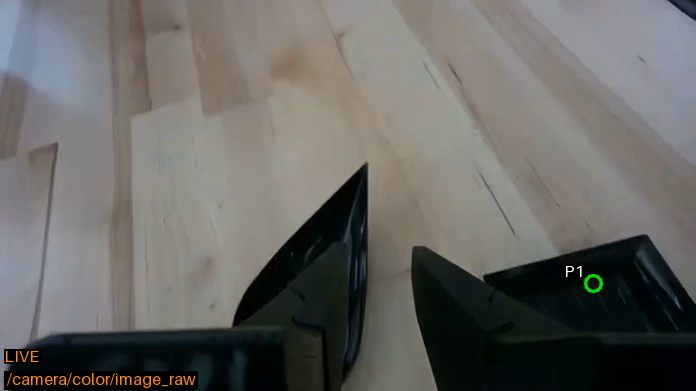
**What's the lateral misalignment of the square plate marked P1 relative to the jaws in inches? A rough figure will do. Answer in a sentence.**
Compared with the fingertips, the square plate marked P1 sits off to the side by 3 inches right.

